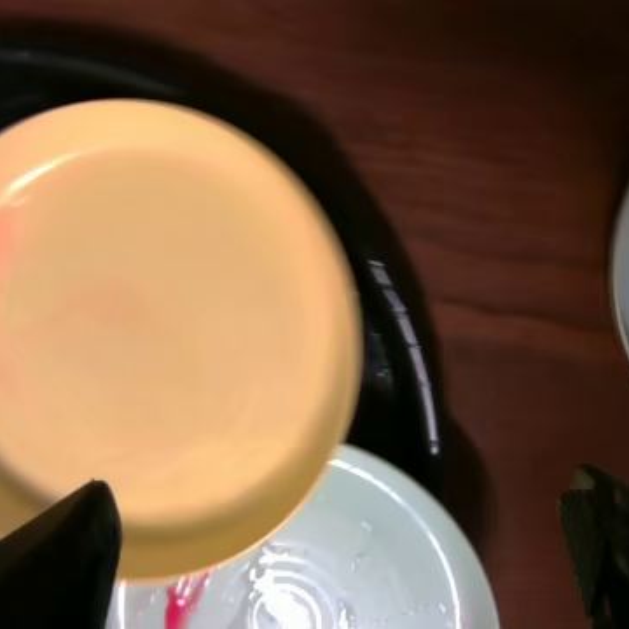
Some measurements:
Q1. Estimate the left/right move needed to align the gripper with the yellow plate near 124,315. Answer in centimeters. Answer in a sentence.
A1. The side-to-side move that centers the gripper on the yellow plate near 124,315 is 8.9 cm to the left.

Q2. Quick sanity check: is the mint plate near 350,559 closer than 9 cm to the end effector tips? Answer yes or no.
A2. no

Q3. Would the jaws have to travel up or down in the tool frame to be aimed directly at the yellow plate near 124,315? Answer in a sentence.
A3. In the gripper's own frame, the vertical direction toward the yellow plate near 124,315 is down.

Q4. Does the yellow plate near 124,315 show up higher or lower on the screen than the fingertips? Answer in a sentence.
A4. In the camera image, the yellow plate near 124,315 appears higher than the fingertips.

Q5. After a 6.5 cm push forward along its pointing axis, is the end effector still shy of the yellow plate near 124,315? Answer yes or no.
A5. yes

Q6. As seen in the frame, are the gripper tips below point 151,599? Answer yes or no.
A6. No.

